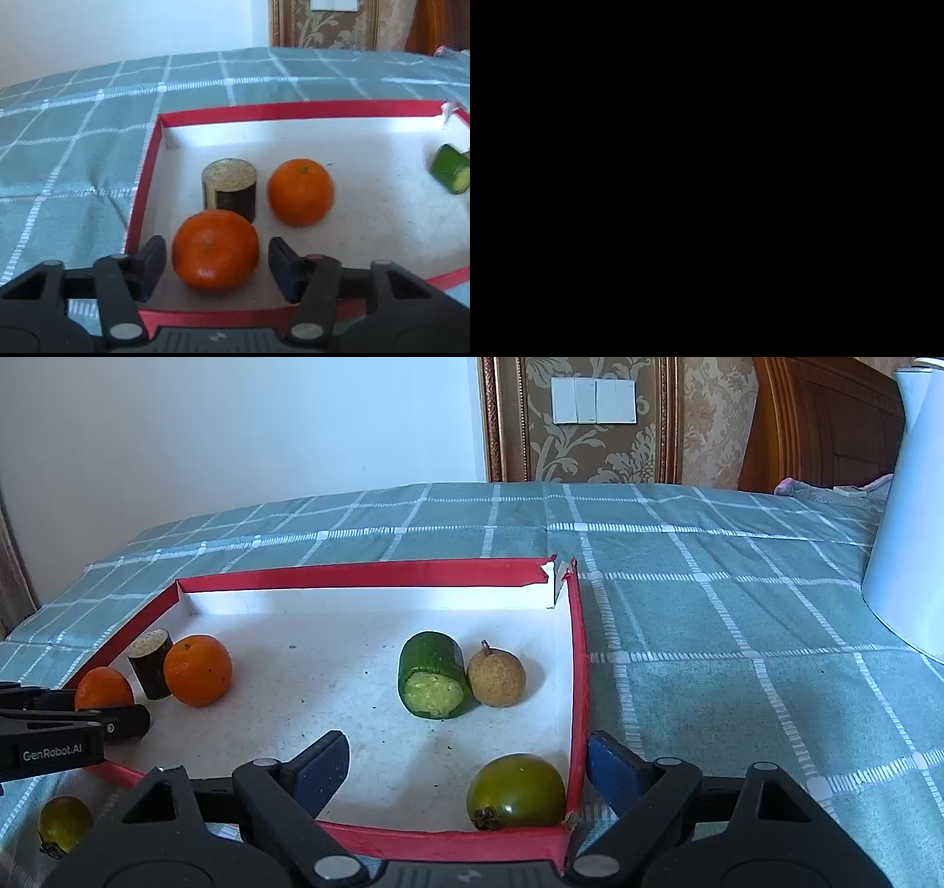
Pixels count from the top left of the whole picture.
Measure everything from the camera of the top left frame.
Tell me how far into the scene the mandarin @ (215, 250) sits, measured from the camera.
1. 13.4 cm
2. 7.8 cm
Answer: 1
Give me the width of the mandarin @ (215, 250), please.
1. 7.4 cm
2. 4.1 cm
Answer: 2
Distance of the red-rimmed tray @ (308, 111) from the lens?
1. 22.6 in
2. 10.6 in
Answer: 2
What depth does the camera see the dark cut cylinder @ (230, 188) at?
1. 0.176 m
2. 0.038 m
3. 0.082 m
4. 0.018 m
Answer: 1
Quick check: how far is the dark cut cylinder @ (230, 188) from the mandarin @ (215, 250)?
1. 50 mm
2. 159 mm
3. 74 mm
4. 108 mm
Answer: 1
